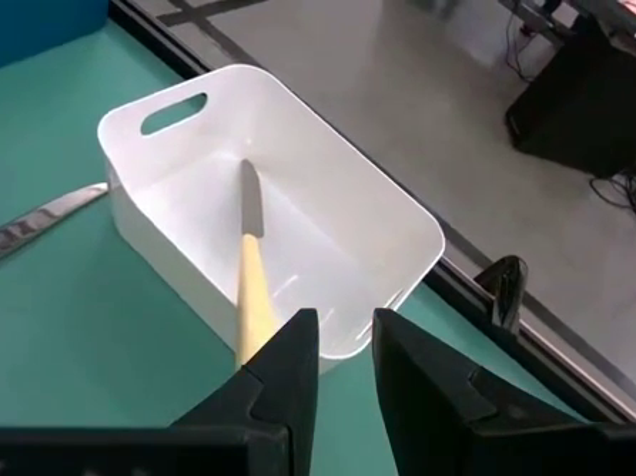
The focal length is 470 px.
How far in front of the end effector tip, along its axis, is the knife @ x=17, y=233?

17.9 centimeters.

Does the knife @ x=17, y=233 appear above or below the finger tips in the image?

Above.

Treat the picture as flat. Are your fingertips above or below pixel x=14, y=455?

Above.

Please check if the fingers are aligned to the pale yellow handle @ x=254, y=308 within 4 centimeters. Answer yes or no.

No.

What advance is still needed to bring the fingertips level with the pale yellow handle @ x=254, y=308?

12.0 centimeters.

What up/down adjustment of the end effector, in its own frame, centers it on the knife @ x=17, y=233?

Down by 3.1 centimeters.

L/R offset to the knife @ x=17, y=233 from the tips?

Left by 19.2 centimeters.

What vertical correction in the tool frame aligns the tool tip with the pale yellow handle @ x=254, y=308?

Down by 5.3 centimeters.

